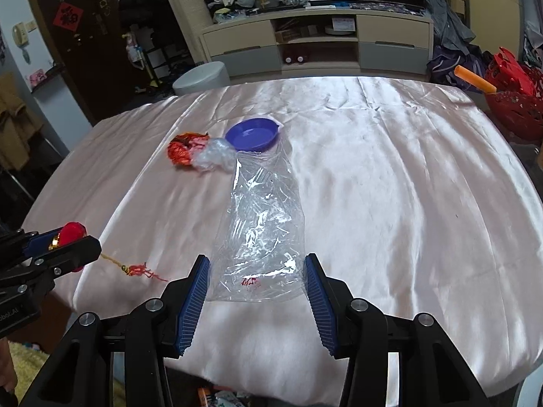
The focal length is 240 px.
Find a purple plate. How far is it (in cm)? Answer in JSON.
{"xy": [251, 135], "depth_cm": 34.1}
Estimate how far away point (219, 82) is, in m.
1.191
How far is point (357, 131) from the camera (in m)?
0.293
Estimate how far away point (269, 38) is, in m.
1.192
